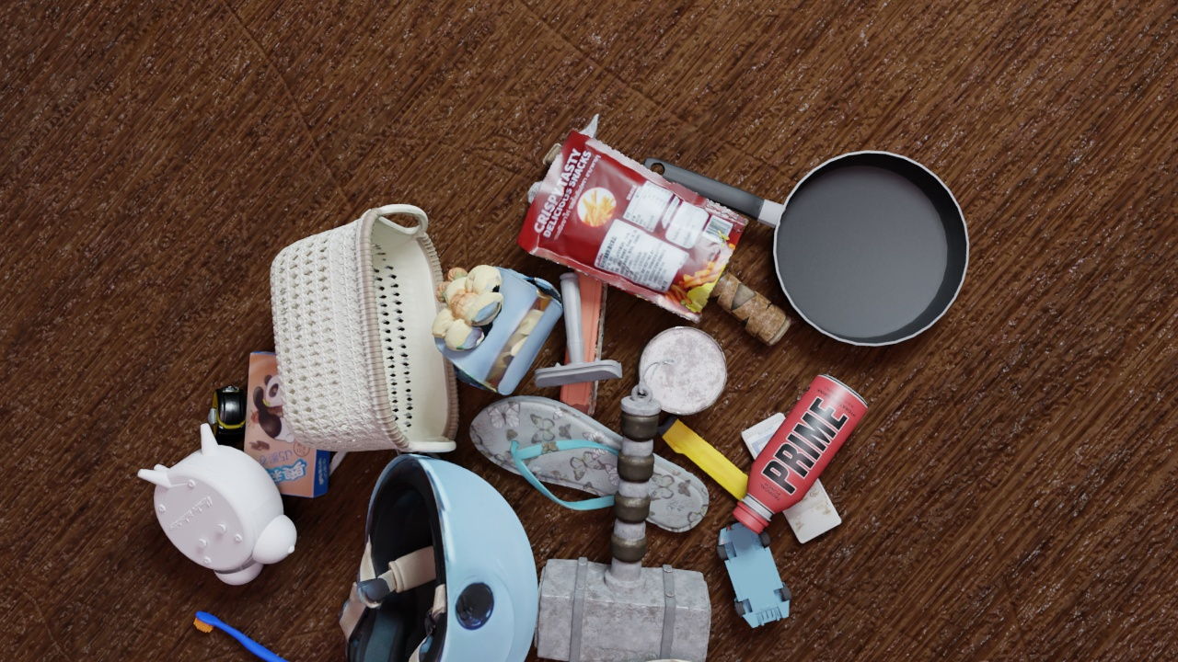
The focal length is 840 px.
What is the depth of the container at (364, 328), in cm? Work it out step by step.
Edge pixels: (372, 208), (372, 451)
True span parallel to the image plane: about 24.5 cm
Span in pixels = 451 - 208 = 243 px
Distance from the camera = focal length * true span / span in pixels = 840 * 24.5 / 243 = 84.7 cm
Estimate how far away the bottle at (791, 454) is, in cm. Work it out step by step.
Edge pixels: (845, 385), (743, 526)
True span parallel to the image plane: about 18.2 cm
Span in pixels = sqrt((845 - 743)^2 + (526 - 385)^2) = 174 px
Distance from the camera = focal length * true span / span in pixels = 840 * 18.2 / 174 = 87.9 cm
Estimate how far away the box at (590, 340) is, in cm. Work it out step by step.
Edge pixels: (592, 276), (576, 408)
True span parallel to the image plane: about 14.4 cm
Span in pixels = sqrt((592 - 576)^2 + (408 - 276)^2) = 133 px
Distance from the camera = focal length * true span / span in pixels = 840 * 14.4 / 133 = 90.9 cm
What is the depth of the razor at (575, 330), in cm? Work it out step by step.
Edge pixels: (571, 272), (571, 384)
True span parallel to the image plane: about 11.7 cm
Span in pixels = 384 - 272 = 112 px
Distance from the camera = focal length * true span / span in pixels = 840 * 11.7 / 112 = 87.8 cm
